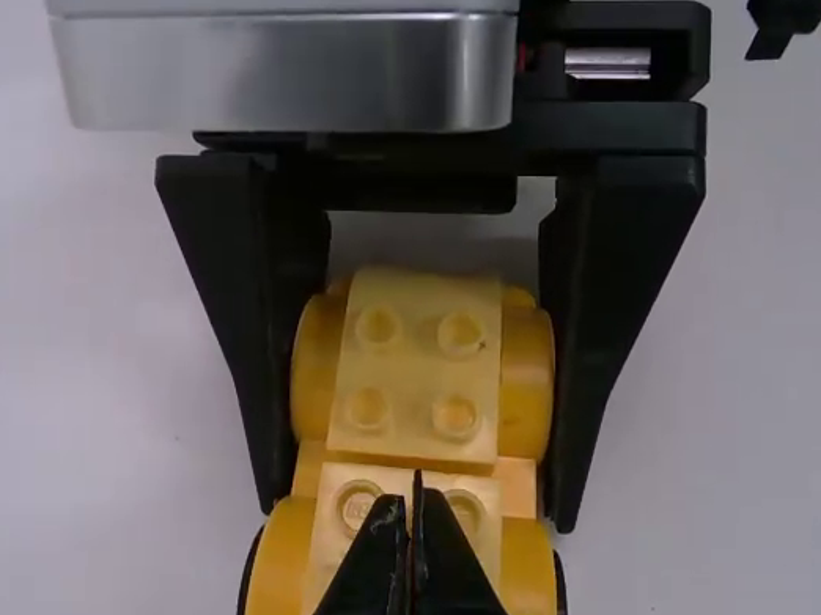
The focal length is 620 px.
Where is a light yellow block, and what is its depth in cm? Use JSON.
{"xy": [416, 386], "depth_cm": 12.0}
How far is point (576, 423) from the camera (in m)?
0.121
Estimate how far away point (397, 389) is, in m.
0.120
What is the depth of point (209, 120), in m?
0.064
